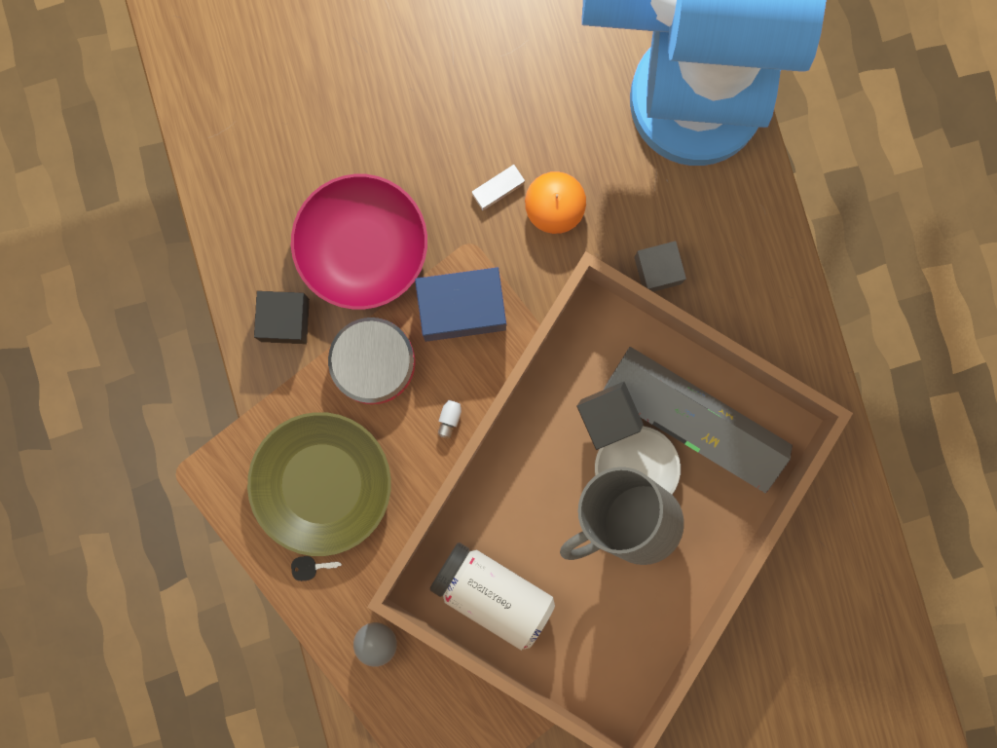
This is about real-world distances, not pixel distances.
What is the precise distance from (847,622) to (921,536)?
1.00 m

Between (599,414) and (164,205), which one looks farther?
(164,205)

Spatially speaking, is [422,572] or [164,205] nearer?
[422,572]

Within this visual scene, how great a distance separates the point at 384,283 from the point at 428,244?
0.202 ft

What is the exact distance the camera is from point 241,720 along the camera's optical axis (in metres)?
2.43

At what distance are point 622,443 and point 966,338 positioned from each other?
3.820 feet

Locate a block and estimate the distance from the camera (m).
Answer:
[498,187], 1.530 m

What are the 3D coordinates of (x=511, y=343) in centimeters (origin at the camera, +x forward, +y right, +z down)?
(153.2, 1.3, -3.1)

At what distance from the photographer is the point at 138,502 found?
2.46m

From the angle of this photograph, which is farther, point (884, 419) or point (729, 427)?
point (884, 419)

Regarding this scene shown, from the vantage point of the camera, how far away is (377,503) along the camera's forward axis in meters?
1.50

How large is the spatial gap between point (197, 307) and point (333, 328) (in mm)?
1005

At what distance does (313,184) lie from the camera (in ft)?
5.07

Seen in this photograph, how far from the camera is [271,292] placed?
1490 millimetres

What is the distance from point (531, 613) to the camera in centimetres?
144.9

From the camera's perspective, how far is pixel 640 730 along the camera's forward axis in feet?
4.87

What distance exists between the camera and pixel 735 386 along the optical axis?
1525 mm

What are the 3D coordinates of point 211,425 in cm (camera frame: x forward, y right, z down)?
(246.6, -46.7, 8.3)

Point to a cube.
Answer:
(660, 267)
